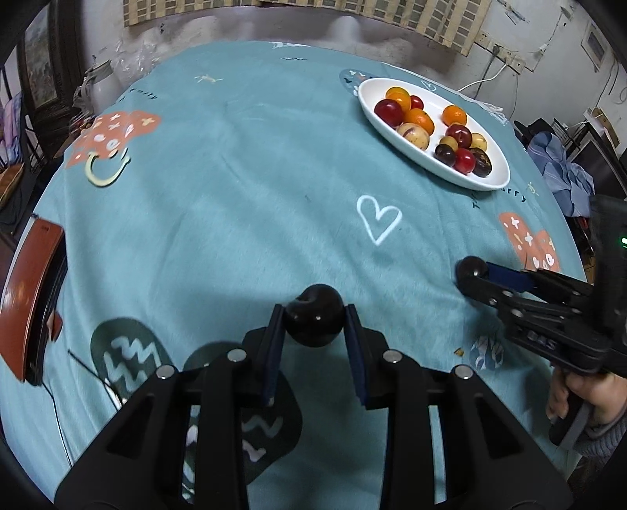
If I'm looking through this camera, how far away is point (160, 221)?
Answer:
0.166 metres
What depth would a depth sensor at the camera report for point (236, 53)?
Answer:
0.356 metres
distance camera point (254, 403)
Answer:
0.064 metres
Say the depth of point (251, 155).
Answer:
0.214 metres
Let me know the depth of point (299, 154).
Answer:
0.226 metres
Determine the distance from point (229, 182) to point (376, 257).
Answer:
0.140 metres
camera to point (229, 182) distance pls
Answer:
0.196 metres
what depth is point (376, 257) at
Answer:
0.187 metres
